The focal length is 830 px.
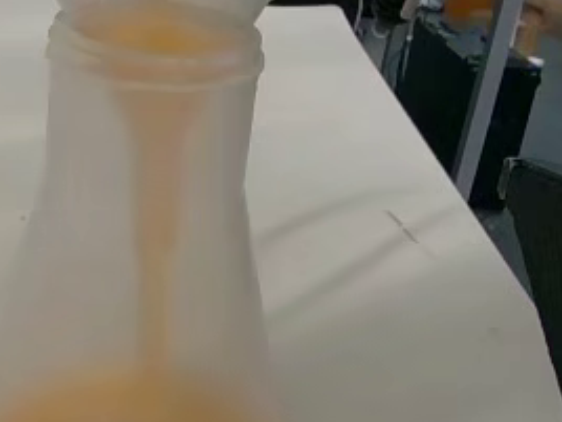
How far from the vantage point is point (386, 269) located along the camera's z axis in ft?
1.21

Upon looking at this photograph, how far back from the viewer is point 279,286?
0.34 metres

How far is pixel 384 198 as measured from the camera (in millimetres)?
435

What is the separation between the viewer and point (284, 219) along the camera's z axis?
39.4cm

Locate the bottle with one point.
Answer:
[139, 313]

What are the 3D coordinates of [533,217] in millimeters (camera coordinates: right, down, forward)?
(28, 0, 99)

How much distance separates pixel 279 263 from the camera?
0.36 m

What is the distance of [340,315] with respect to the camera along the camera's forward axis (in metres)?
0.33

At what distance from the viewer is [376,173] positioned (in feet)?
1.51

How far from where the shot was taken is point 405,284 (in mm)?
359
